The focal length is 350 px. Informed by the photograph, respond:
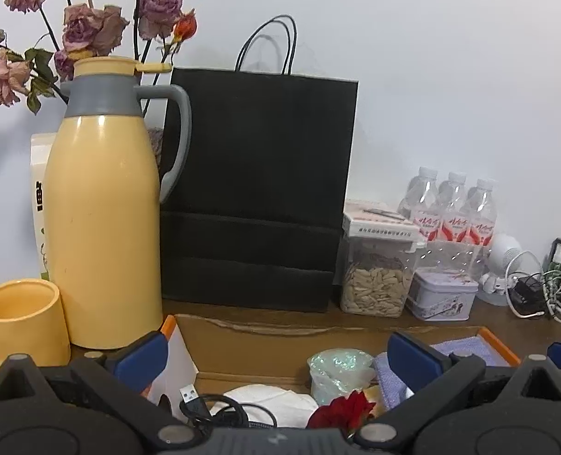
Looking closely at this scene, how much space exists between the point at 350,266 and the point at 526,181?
453 mm

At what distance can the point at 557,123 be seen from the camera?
55.3cm

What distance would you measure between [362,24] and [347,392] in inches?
21.64

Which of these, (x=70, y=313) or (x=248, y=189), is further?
(x=248, y=189)

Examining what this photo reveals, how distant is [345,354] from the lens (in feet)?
0.943

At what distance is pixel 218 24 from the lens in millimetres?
495

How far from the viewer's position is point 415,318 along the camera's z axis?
1.618ft

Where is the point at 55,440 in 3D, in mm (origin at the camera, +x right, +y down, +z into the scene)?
(-43, 40, 46)

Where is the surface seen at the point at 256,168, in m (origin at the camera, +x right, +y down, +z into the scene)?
(-0.031, -0.079, 0.453)

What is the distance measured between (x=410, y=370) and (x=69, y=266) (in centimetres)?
32.8

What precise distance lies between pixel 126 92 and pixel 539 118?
0.746 m

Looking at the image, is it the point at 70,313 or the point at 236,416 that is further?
the point at 70,313

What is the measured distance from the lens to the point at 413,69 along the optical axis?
52.7 centimetres

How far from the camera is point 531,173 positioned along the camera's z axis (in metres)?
0.579

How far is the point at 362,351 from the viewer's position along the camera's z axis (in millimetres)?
318

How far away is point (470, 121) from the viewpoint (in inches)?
21.71

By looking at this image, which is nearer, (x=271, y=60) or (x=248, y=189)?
(x=248, y=189)
